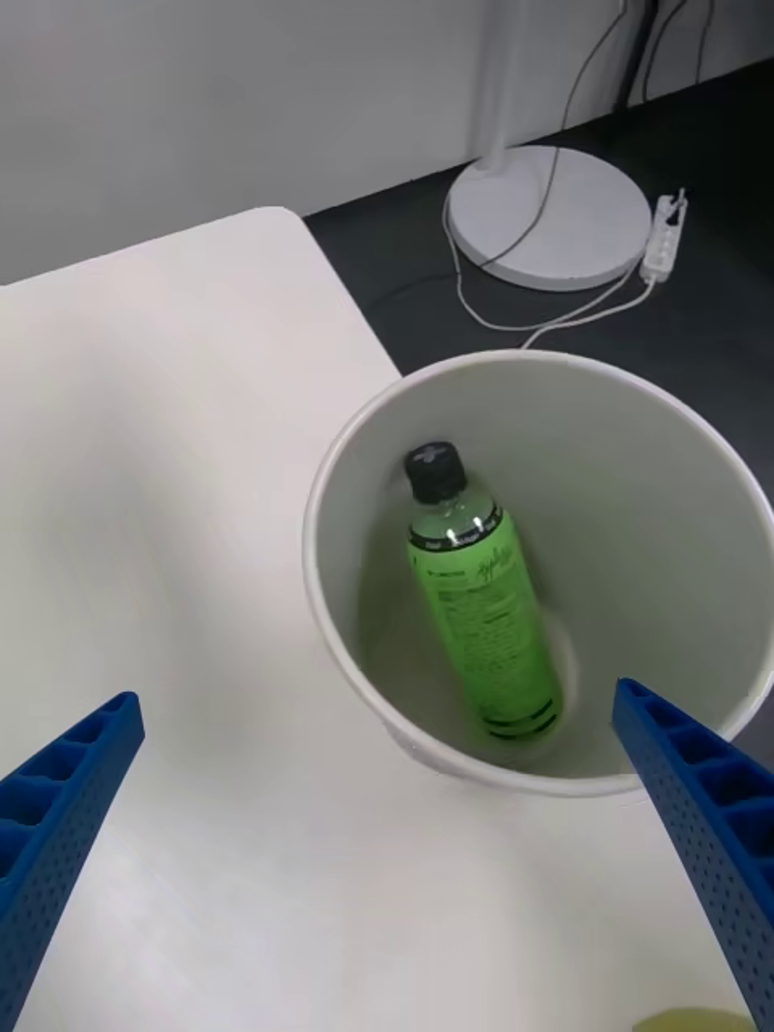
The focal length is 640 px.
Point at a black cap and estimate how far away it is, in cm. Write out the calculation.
Position in the image: (436, 471)
Edge pixels: (425, 444), (445, 498)
Size in the image = √((445 - 425)² + (498 - 444)²) = 58 px
Real size ≈ 3.2 cm
Distance = focal length × real size / size in the image = 640 × 3.2 / 58 = 35.3 cm
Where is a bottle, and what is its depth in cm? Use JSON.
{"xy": [474, 574], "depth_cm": 34.4}
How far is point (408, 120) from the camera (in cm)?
175.1
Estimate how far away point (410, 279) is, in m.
1.73
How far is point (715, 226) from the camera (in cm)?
184.6
